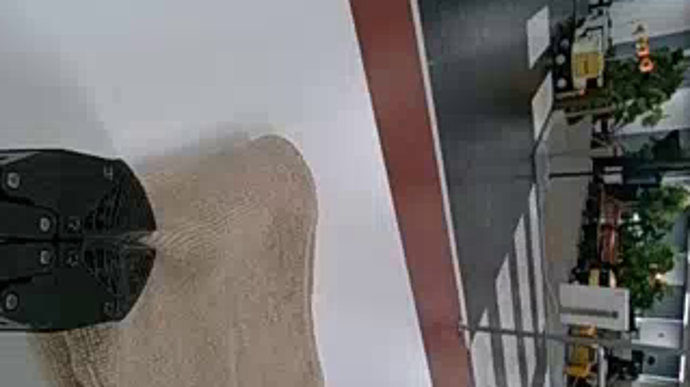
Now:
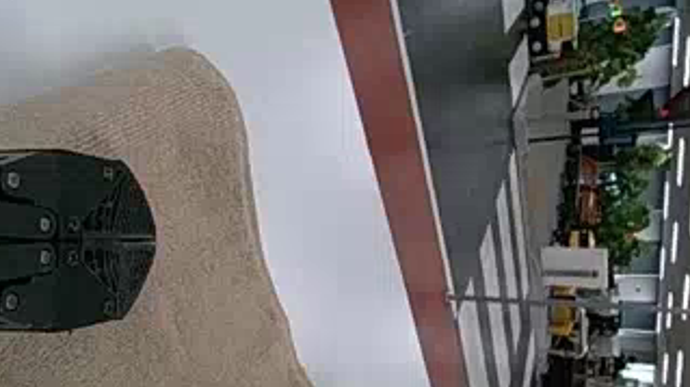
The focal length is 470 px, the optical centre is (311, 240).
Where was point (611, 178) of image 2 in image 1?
[633, 218]
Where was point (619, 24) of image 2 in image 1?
[646, 64]
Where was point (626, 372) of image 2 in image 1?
out of view
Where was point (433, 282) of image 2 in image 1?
[447, 311]
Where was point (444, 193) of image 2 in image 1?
[462, 223]
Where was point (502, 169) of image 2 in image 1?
[522, 203]
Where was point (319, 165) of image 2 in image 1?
[331, 167]
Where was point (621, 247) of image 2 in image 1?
[644, 289]
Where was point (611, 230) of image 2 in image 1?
[632, 271]
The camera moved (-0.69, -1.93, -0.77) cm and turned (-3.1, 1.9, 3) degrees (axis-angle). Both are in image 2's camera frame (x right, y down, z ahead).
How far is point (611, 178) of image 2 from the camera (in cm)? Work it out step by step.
Same point in image 1: (633, 218)
Lens distortion: small
With the camera's turn undone = (633, 218) rotated by (3.1, -1.9, -3) degrees = (610, 177)
Disparity in x = 610 - 611 = -1 px, too small to triangulate
Depth by eye ≈ 1145.5 cm
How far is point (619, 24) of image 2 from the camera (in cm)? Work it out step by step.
Same point in image 1: (646, 64)
Lens distortion: small
With the camera's turn undone = (646, 64) rotated by (3.1, -1.9, -3) degrees = (620, 22)
Disparity in y = 22 - 24 = -2 px, too small to triangulate
Depth by eye ≈ 742.2 cm
